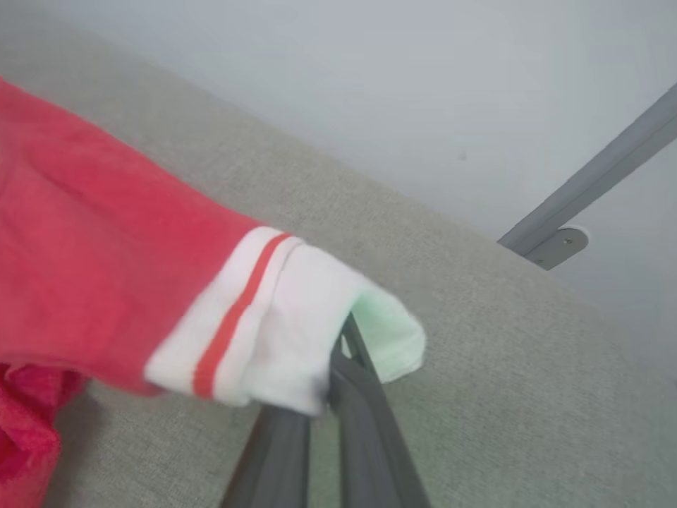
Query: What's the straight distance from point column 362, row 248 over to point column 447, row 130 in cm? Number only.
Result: 20.8
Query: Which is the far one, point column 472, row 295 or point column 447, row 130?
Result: point column 447, row 130
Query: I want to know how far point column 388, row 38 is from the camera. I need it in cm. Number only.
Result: 32.8
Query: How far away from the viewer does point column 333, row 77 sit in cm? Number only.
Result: 37.3
